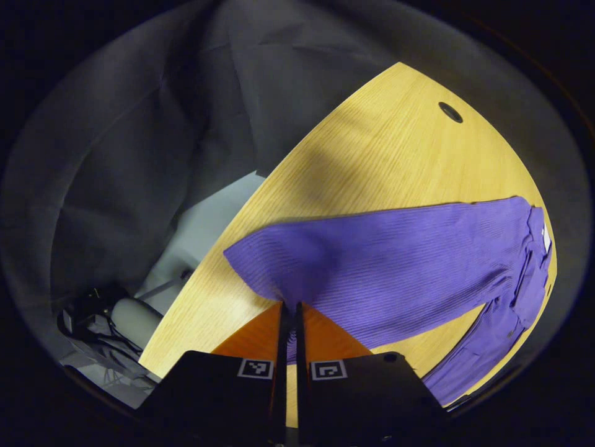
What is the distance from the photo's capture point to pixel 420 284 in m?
0.150

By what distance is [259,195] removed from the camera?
15.6 cm

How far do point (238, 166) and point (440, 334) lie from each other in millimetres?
853

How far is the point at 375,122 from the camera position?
18.2 cm

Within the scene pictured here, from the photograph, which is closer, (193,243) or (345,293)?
(345,293)

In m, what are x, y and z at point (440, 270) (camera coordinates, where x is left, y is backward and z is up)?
(-0.143, -0.155, -0.051)

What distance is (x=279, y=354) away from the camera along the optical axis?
0.250ft

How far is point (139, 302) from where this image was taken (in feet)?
1.321

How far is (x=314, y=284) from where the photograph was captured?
0.145 metres

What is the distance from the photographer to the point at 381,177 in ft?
0.564

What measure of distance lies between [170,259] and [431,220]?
1.129 m

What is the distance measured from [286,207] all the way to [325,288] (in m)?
0.079

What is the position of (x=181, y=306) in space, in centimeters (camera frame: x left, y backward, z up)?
(10.4, -14.2, -8.4)

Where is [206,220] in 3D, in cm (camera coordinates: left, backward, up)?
(46.8, -94.8, 1.9)

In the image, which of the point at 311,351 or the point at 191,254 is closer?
the point at 311,351

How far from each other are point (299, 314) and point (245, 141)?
2.332 ft

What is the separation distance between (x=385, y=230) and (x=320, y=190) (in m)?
0.067

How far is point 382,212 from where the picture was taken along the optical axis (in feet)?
0.522

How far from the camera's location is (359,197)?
16.7 cm

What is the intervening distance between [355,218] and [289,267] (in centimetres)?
6.8

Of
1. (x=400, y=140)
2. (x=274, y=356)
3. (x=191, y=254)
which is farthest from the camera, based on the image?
(x=191, y=254)

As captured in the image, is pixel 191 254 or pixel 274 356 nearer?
pixel 274 356

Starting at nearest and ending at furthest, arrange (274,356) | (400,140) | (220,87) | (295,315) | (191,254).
1. (274,356)
2. (295,315)
3. (400,140)
4. (220,87)
5. (191,254)
